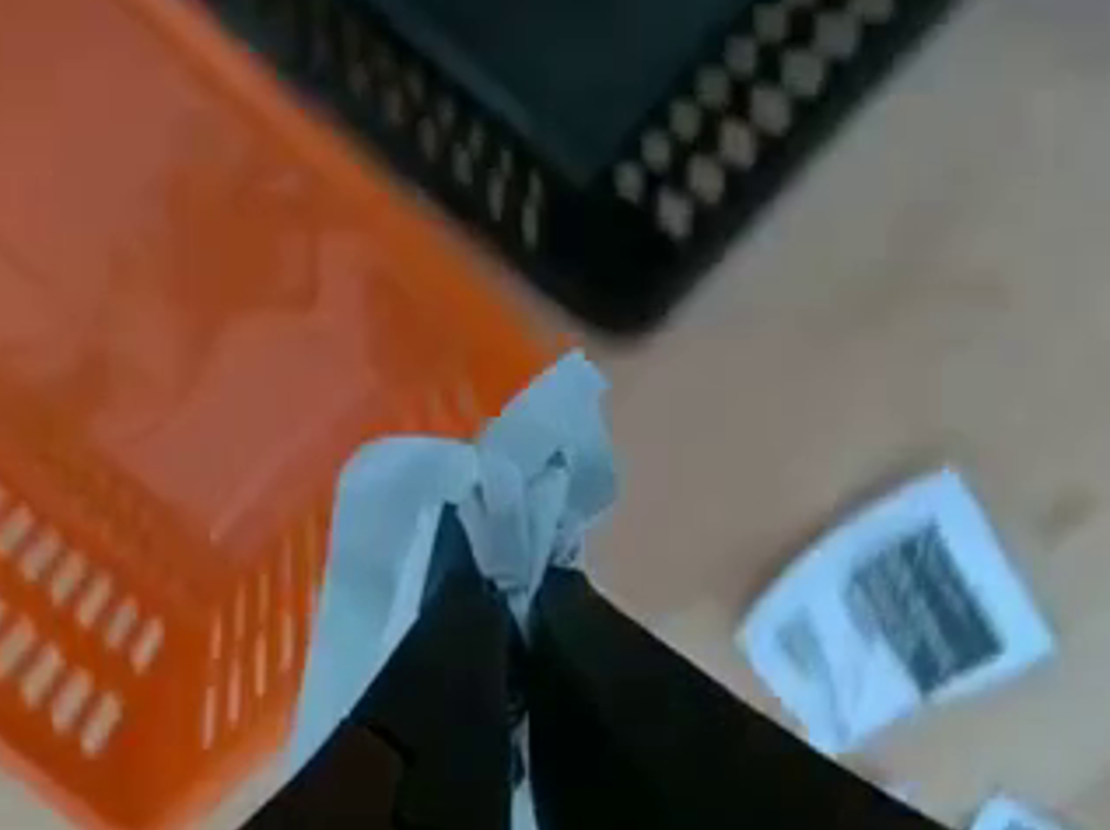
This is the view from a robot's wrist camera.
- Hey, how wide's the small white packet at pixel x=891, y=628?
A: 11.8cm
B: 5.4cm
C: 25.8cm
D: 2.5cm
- B
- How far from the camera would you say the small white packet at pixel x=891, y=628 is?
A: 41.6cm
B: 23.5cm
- B
